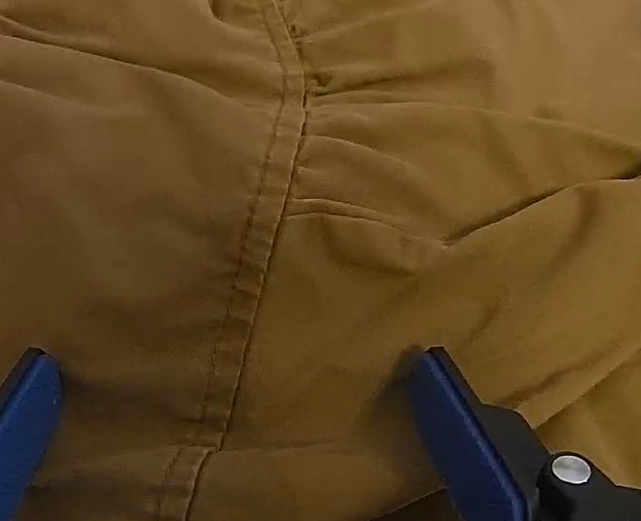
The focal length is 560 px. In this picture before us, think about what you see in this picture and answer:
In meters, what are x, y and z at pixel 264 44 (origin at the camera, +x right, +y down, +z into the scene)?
(-0.015, -0.061, 0.150)

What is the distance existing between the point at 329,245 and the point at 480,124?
54 mm

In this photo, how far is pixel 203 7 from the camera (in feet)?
0.490

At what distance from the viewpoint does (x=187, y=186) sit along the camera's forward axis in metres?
0.116

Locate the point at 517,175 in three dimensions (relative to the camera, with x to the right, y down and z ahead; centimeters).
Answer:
(4.8, -1.9, 12.8)

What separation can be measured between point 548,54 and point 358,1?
62mm

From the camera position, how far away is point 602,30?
16.0cm

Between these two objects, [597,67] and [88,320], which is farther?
[597,67]

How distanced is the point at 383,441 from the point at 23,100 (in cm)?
11.3

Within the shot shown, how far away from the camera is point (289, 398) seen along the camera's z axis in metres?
0.106

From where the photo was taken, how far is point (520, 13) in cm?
16.0

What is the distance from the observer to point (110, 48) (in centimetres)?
13.1

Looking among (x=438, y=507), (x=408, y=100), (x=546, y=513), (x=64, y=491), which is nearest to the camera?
(x=546, y=513)

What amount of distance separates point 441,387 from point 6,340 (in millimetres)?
90

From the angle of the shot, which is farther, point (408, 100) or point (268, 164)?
point (408, 100)

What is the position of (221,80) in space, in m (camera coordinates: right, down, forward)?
(-0.024, -0.045, 0.135)

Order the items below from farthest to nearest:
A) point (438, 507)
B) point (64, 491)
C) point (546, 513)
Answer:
point (438, 507), point (64, 491), point (546, 513)

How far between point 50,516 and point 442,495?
82mm

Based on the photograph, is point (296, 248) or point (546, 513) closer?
point (546, 513)

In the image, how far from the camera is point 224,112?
12.2cm

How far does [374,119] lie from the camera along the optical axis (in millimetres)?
130

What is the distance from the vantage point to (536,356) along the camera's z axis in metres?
0.112

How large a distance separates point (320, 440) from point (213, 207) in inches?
2.04
